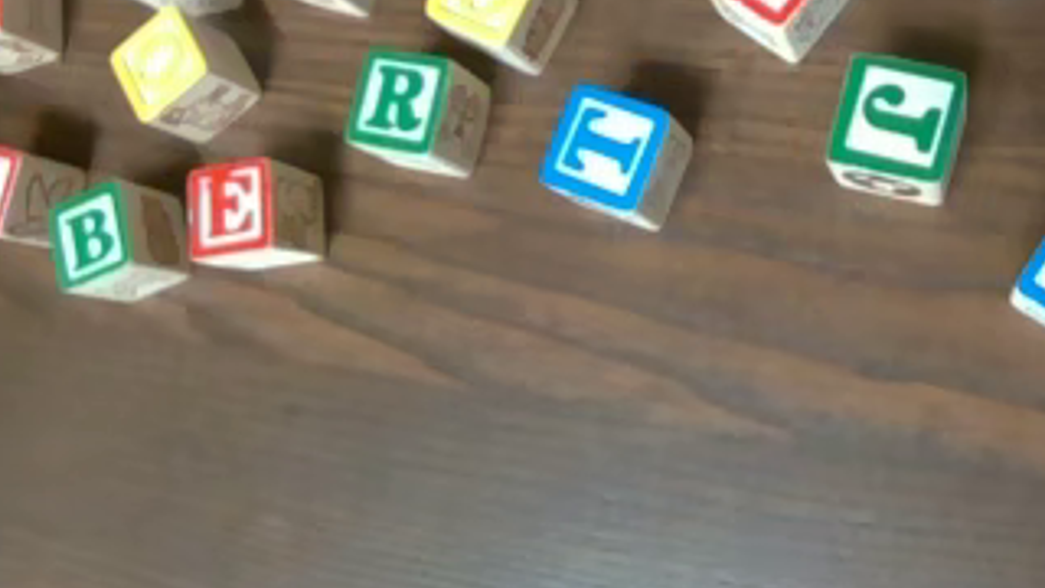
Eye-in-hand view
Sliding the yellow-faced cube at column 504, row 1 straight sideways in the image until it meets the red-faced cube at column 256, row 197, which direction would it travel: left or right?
Left.
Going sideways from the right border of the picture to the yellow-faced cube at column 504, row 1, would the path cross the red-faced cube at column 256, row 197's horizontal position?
No.
